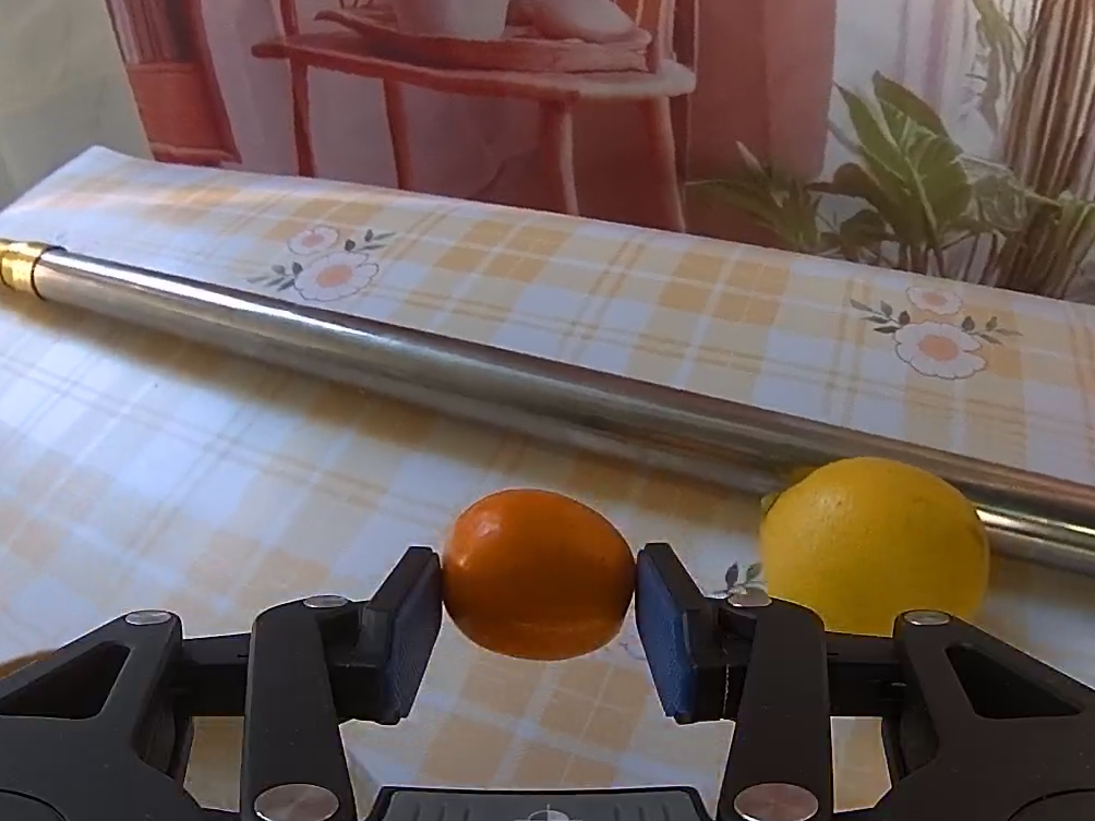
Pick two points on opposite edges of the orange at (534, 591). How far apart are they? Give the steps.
Physical size ≈ 3.0 cm
Edges: (526, 658), (548, 491)
Size in pixels = √((548 - 526)² + (658 - 491)²) = 168 px
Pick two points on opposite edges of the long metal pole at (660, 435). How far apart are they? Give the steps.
Physical size ≈ 2.6 cm
Edges: (653, 468), (672, 388)
Size in pixels = √((672 - 653)² + (468 - 388)²) = 82 px
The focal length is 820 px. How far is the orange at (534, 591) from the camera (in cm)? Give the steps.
Depth = focal length × physical size / size in pixels = 820 × 3.0 / 168 = 14.6 cm
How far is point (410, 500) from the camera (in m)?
0.27
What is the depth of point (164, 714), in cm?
7.4
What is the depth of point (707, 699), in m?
0.10
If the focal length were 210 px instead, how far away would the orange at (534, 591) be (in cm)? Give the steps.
Depth = focal length × physical size / size in pixels = 210 × 3.0 / 168 = 3.8 cm
